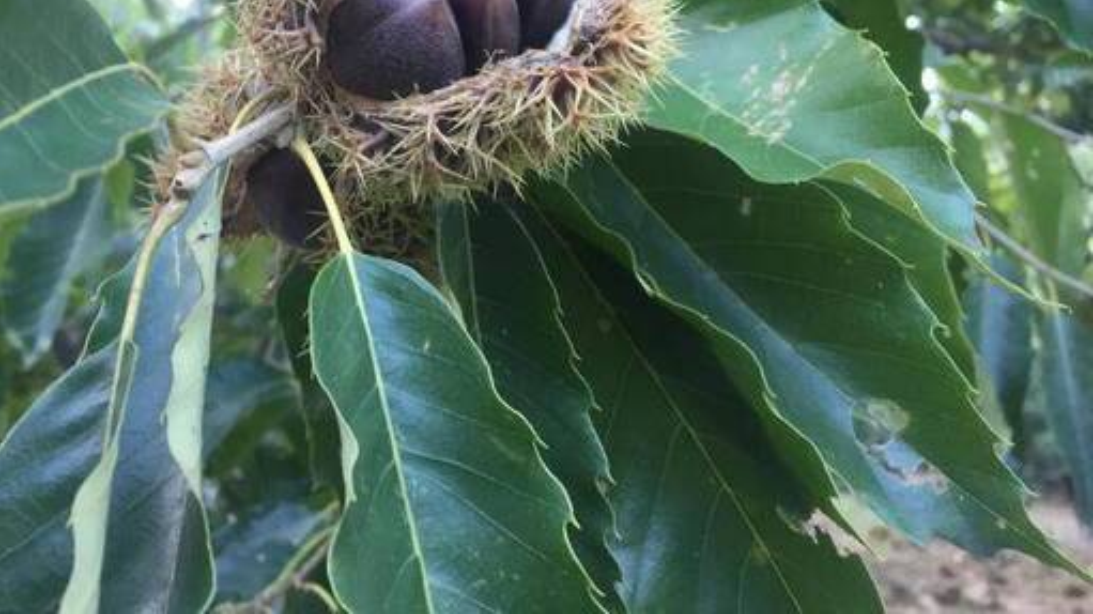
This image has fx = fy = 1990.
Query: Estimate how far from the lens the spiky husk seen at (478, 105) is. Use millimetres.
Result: 346 millimetres
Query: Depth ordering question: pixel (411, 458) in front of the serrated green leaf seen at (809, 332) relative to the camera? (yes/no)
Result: yes
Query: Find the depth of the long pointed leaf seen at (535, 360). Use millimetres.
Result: 364 millimetres
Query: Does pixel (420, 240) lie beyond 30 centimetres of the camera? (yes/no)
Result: yes
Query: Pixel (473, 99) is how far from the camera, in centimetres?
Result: 34.7 centimetres
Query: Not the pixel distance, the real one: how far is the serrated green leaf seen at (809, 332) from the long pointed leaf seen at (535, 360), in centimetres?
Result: 5.2 centimetres
